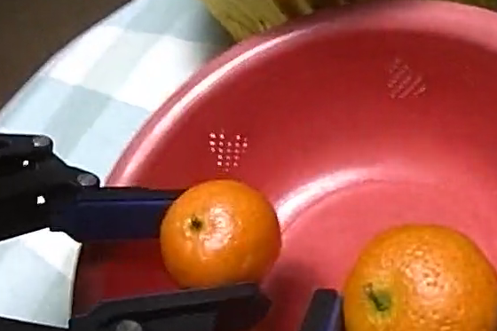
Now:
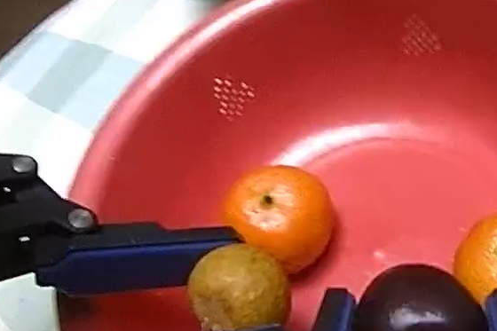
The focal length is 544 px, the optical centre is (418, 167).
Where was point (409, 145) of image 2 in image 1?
[400, 186]
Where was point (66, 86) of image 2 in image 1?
[71, 134]
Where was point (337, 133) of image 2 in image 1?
[331, 178]
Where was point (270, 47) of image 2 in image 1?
[260, 99]
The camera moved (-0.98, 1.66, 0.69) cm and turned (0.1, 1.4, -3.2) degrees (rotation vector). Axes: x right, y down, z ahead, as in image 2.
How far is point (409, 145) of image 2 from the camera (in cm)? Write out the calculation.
Same point in image 1: (400, 186)
Lens distortion: small
Without the rotation = (400, 186) rotated by (-0.1, -1.4, 3.2) degrees = (386, 186)
Shift in y = 186 - 145 = 41 px
Pixels from centre = 186 - 167 = 19 px
Depth = (focal length * move down - pixels from centre * move ahead) / shift = (544 * 1.66 - 19 * 0.69) / 41 = (903.04 - 13.11) / 41 = 889.93 / 41 = 21.7 cm
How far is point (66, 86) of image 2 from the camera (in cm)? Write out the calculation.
Same point in image 1: (71, 134)
Lens distortion: too large to triangulate
Depth ~ 28.7 cm
